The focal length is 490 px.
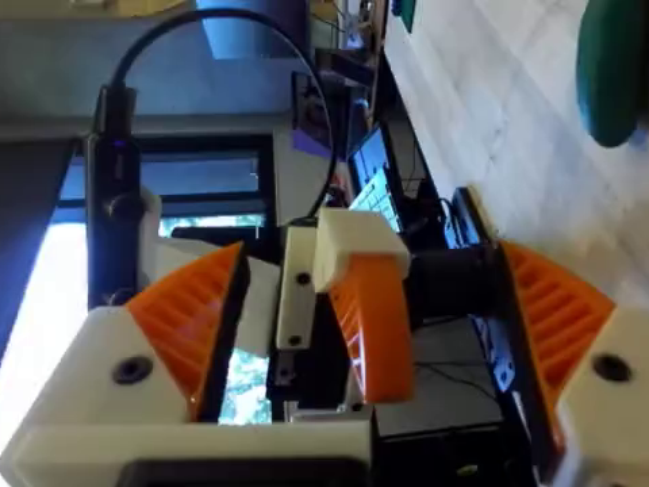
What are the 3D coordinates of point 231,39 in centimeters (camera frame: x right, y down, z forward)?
(-33.2, -73.7, 180.7)

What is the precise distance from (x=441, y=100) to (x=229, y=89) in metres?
3.557

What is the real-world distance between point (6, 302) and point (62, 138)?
162.1cm

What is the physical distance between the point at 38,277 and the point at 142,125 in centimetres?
138.6

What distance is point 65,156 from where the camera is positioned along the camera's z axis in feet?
13.403

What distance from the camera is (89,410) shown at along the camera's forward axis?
12.7cm

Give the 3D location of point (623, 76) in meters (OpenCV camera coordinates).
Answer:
(0.148, -0.083, 0.232)

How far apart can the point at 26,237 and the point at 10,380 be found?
1076 millimetres

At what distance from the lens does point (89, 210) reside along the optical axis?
0.301m

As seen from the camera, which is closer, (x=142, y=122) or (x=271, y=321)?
(x=271, y=321)

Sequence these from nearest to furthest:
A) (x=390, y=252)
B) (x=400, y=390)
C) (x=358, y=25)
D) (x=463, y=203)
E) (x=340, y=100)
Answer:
(x=400, y=390)
(x=390, y=252)
(x=463, y=203)
(x=358, y=25)
(x=340, y=100)

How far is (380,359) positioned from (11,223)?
12.815 ft

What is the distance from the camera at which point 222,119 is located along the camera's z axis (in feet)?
13.227

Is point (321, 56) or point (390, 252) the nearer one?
point (390, 252)

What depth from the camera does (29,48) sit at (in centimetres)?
359.1

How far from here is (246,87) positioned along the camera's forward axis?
151.75 inches

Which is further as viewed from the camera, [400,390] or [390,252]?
[390,252]

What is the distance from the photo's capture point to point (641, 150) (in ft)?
0.809

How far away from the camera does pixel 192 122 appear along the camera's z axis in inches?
157.99

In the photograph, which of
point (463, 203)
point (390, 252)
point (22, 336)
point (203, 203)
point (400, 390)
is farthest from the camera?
point (203, 203)

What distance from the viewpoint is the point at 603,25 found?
233 mm

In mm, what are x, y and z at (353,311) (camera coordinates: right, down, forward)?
(11, 26, 191)

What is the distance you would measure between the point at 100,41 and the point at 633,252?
4009mm
